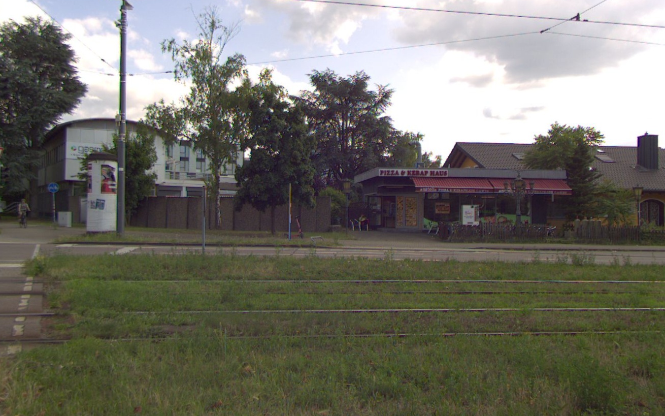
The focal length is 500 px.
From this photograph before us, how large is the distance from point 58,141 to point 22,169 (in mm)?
5171

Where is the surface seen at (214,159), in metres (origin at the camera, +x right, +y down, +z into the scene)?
(-7.40, -2.93, 30.92)

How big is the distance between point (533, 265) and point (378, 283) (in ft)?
15.3

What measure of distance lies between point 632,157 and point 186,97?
116 feet

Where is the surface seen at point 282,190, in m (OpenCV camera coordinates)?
(-2.80, -0.97, 27.79)

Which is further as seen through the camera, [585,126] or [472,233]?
[585,126]

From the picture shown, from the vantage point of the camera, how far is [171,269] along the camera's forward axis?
10.6 metres

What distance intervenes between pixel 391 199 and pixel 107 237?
1997 cm

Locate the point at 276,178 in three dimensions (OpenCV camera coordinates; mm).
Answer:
(-3128, -1579, 27925)

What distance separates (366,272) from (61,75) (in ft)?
144

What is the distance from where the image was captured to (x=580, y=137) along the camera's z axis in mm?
32620

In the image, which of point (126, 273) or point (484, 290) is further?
point (126, 273)

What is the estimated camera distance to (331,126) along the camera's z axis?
2512 inches

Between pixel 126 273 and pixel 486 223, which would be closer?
pixel 126 273

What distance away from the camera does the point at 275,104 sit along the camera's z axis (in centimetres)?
2889

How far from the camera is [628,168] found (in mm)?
39052

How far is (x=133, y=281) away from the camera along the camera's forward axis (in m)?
9.04

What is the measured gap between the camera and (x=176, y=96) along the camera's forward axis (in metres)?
31.3

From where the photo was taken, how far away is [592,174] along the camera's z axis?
32.1 metres

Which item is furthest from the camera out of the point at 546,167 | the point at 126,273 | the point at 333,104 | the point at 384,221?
the point at 333,104

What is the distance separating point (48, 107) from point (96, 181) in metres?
22.4

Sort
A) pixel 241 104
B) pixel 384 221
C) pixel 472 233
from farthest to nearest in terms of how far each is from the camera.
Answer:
pixel 384 221
pixel 241 104
pixel 472 233

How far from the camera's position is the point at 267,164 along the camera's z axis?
31170 mm
